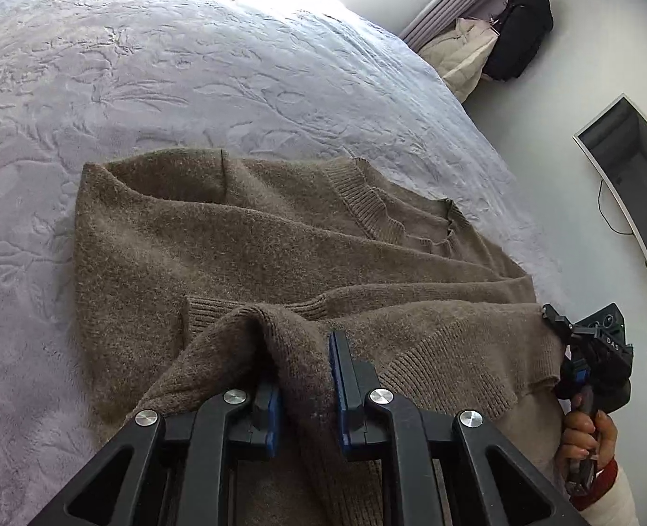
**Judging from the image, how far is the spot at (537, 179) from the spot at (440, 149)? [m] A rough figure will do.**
1.25

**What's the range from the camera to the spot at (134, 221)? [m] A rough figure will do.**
0.11

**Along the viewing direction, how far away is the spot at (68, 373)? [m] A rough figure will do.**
0.08

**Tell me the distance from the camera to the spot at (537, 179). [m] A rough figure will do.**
1.15

